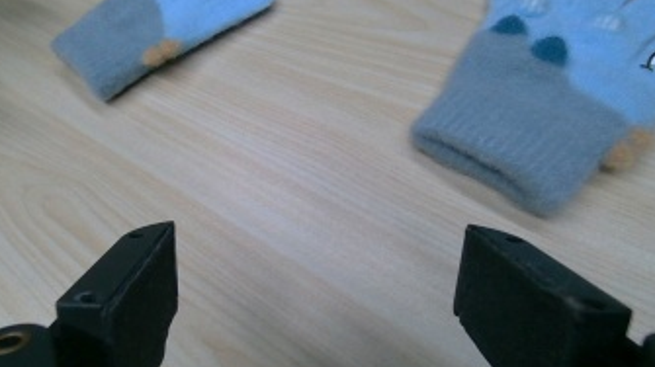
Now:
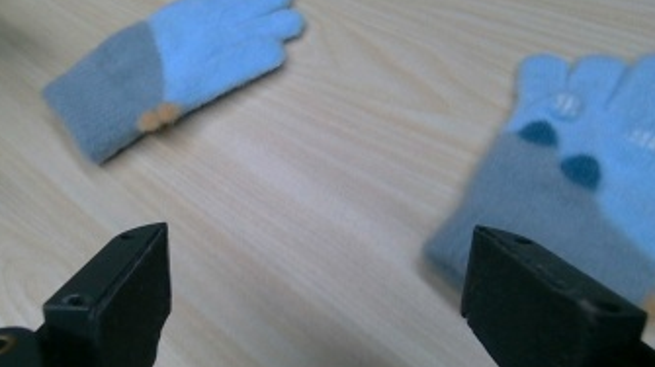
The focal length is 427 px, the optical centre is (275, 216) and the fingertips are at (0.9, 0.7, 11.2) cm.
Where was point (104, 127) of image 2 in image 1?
[111, 64]
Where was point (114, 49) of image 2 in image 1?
[116, 3]
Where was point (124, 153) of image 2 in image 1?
[130, 91]
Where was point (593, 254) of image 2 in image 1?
[565, 115]
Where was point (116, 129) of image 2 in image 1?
[122, 65]
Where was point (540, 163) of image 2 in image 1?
[512, 50]
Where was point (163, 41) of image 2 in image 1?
out of view
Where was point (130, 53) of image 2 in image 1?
[131, 5]
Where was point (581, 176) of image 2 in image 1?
[549, 54]
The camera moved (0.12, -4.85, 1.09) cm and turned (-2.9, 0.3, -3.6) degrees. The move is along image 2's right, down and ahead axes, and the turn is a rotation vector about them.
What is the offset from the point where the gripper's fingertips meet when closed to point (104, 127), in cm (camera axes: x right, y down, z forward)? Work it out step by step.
In image 1: (111, 64)
Lens distortion: small
Without the rotation = (111, 64) rotated by (2.9, -0.3, 3.6) degrees = (116, 28)
Disparity in y = 28 - 127 = -99 px
Pixels from centre = 28 - 216 = -188 px
Depth = (focal length * move down - pixels from centre * move ahead) / disparity = (427 * (-4.85) - (-188) * 1.09) / (-99) = (-2070.95 - (-204.92)) / (-99) = -1866.03 / (-99) = 18.8 cm
Right of the camera = (x - centre x) * depth / focal length = (104 - 275) * 18.8 / 427 = -7.5 cm
Down from the camera = (y - centre y) * depth / focal length = (127 - 216) * 18.8 / 427 = -3.9 cm
Offset = (right, down, depth) - fingertips = (-7.5, -3.9, 18.8) - (0.9, 0.7, 11.2) = (-8.4, -4.6, 7.6) cm
Between the fingers? no
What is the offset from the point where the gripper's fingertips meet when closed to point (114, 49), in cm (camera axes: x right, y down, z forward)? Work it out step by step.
In image 1: (116, 3)
Lens distortion: small
Without the rotation = (116, 3) rotated by (2.9, -0.3, 3.6) degrees = (124, -35)
Disparity in y = -35 - 49 = -84 px
Pixels from centre = -35 - 216 = -251 px
Depth = (focal length * move down - pixels from centre * move ahead) / disparity = (427 * (-4.85) - (-251) * 1.09) / (-84) = (-2070.95 - (-273.59)) / (-84) = -1797.36 / (-84) = 21.4 cm
Right of the camera = (x - centre x) * depth / focal length = (114 - 275) * 21.4 / 427 = -8.1 cm
Down from the camera = (y - centre y) * depth / focal length = (49 - 216) * 21.4 / 427 = -8.4 cm
Offset = (right, down, depth) - fingertips = (-8.1, -8.4, 21.4) - (0.9, 0.7, 11.2) = (-9.0, -9.1, 10.2) cm
Between the fingers? no
